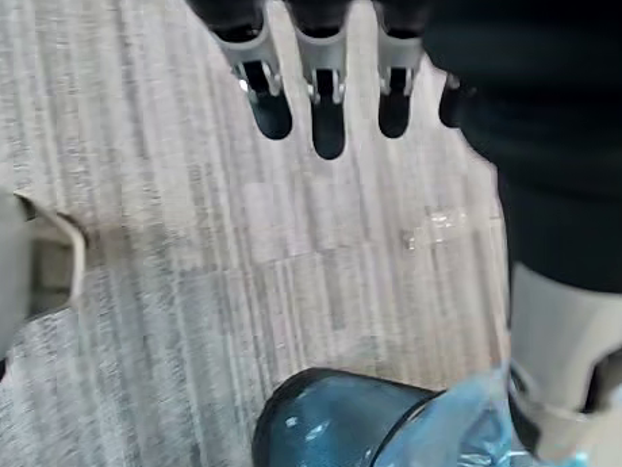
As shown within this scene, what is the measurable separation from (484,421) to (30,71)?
0.529 meters

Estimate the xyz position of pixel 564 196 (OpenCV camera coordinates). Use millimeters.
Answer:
(37, -5, 56)

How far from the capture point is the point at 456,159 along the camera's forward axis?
2.610ft

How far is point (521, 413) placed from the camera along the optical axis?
0.273 feet

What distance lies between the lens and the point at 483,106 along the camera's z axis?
5.8cm

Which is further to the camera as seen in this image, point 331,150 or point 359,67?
point 359,67

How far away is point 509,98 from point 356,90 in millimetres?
659

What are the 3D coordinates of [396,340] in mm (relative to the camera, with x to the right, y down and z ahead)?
(144, 176, 673)

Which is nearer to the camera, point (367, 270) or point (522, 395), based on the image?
point (522, 395)

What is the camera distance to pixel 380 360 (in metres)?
0.652

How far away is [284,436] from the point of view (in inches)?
18.94

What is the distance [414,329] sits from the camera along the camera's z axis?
696mm

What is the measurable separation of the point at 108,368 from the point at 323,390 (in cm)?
22.6

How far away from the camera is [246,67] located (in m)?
0.143

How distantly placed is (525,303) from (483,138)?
0.032 metres

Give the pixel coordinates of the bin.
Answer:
(331, 458)

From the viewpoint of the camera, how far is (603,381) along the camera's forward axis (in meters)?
0.068

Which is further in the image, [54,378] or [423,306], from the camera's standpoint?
[423,306]
